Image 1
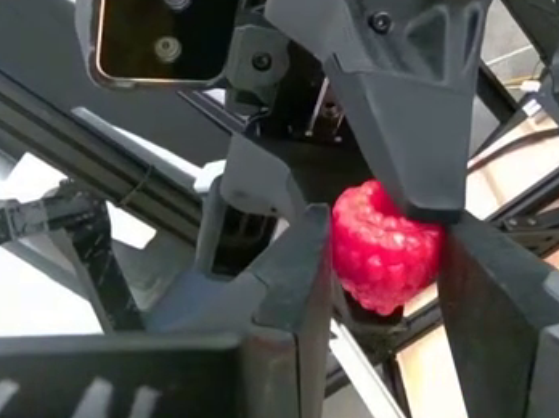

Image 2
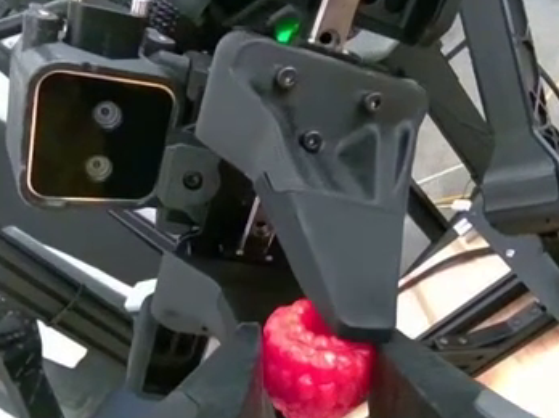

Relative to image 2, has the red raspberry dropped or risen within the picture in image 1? Risen.
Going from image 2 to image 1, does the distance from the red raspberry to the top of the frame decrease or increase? Decrease.
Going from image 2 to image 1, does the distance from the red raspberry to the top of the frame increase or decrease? Decrease.
